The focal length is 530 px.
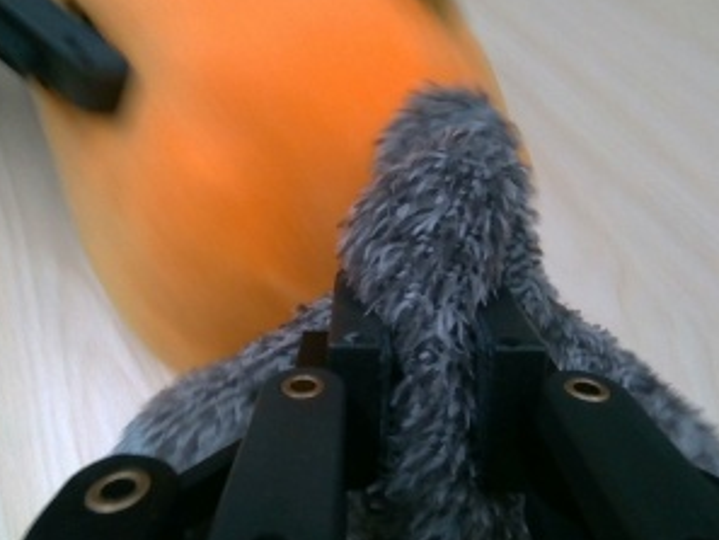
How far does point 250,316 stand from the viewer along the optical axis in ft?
0.384

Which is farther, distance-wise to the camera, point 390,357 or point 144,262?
point 144,262

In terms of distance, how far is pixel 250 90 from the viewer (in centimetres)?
12.2

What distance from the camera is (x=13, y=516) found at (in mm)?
148

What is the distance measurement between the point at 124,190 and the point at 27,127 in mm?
147

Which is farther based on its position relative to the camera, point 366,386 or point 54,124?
point 54,124

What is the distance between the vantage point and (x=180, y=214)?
0.128 m

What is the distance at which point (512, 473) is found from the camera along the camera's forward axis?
75 mm

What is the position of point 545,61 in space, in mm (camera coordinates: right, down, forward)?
(98, -109, 273)

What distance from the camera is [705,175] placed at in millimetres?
231

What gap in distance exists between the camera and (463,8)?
0.299 metres

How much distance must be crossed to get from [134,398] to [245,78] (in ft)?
0.351

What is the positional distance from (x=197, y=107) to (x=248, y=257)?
0.126 feet

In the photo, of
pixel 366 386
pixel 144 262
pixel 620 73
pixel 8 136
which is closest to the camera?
pixel 366 386

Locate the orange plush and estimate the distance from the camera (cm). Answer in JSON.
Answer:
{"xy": [211, 180], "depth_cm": 12.5}

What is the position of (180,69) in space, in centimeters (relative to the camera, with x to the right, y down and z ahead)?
(-4.1, -4.6, 12.0)

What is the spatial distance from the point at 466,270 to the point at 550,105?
20.2 cm

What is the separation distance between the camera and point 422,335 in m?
0.080
